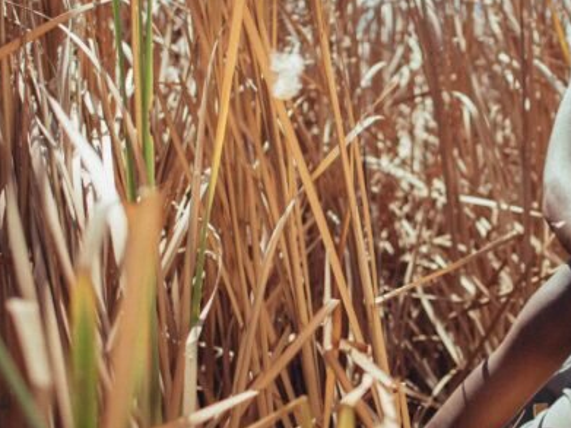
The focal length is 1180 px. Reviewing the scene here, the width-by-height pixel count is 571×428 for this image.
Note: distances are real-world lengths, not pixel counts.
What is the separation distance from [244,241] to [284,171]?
0.15 m

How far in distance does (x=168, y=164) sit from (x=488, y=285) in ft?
1.96

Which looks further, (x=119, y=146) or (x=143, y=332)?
(x=119, y=146)

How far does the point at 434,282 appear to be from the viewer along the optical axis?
180 cm

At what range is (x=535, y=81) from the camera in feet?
6.12

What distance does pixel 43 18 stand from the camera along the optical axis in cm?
131

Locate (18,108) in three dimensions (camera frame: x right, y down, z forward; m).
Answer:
(-0.23, -0.09, 1.10)

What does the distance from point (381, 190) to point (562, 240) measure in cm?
97

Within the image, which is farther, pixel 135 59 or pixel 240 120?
pixel 240 120

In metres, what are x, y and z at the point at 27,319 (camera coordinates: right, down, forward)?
(-0.09, 0.04, 0.43)

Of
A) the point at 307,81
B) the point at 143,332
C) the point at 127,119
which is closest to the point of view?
the point at 143,332

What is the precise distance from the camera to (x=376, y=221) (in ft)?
6.30

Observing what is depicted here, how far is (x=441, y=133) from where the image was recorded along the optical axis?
4.85 feet

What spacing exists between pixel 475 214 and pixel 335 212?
0.31 meters

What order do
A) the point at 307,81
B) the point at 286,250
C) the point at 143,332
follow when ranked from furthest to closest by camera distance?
1. the point at 307,81
2. the point at 286,250
3. the point at 143,332

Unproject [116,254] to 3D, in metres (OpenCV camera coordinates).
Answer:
(-0.11, 0.03, 0.81)

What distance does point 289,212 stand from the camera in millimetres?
967

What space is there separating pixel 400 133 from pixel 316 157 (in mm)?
628

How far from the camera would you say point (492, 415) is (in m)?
1.03

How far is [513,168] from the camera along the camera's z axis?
6.63 feet

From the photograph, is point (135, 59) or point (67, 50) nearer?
point (135, 59)

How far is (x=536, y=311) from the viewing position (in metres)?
1.02

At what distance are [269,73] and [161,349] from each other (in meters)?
0.21
